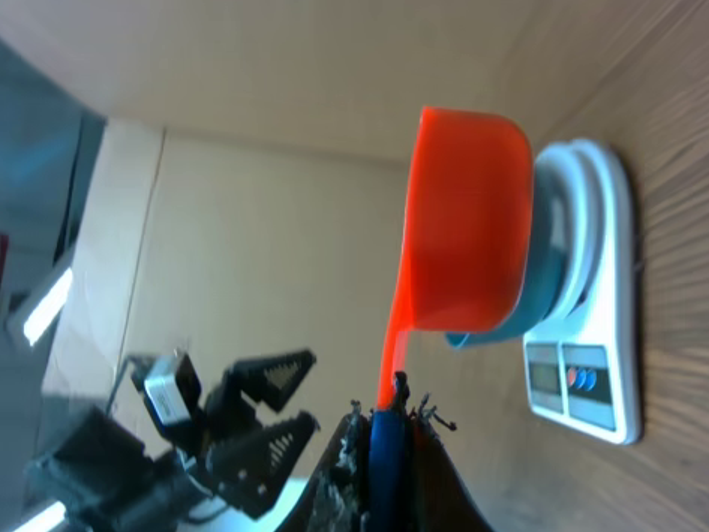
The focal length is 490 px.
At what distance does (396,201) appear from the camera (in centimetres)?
115.9

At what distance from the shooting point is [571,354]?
1.147 ft

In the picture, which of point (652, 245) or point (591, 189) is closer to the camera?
point (652, 245)

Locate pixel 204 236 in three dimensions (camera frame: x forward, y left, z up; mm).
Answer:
(1156, 341, 69)

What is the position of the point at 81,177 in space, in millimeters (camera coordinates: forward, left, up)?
(2831, 1499, 491)

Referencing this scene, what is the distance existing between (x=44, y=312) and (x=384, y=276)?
2.188m

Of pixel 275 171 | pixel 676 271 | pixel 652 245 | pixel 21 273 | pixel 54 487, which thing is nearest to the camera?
pixel 676 271

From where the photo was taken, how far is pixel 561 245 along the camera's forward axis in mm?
325

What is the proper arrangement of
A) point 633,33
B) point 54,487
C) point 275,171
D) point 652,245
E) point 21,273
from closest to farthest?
point 652,245 → point 633,33 → point 54,487 → point 275,171 → point 21,273

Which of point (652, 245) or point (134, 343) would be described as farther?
point (134, 343)

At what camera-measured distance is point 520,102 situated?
579 mm

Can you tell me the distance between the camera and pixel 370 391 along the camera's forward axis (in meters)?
1.161

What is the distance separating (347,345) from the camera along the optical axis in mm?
1165

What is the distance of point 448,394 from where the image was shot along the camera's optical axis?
811 millimetres

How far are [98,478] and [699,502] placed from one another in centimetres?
42.8

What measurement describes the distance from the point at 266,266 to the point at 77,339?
0.454 metres

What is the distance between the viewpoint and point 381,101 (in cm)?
83.8

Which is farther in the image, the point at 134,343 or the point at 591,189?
the point at 134,343

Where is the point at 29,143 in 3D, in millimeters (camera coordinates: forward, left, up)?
(2820, 1768, 674)

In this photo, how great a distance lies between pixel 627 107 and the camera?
34.2cm

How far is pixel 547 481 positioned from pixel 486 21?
0.516 metres

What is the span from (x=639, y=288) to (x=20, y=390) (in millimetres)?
3328

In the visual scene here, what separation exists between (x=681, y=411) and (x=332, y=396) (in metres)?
0.966
